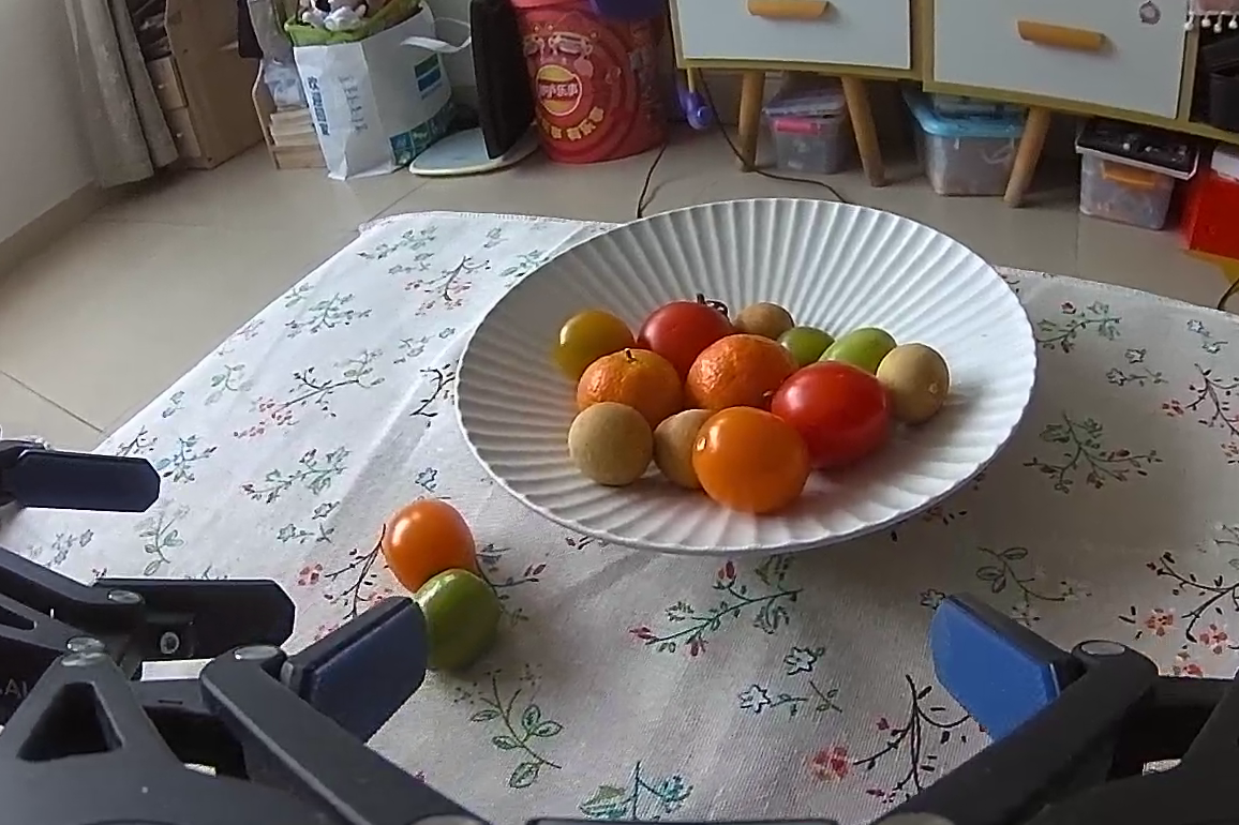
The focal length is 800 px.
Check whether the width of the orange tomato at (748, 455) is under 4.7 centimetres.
Yep.
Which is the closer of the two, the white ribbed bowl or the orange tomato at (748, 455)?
orange tomato
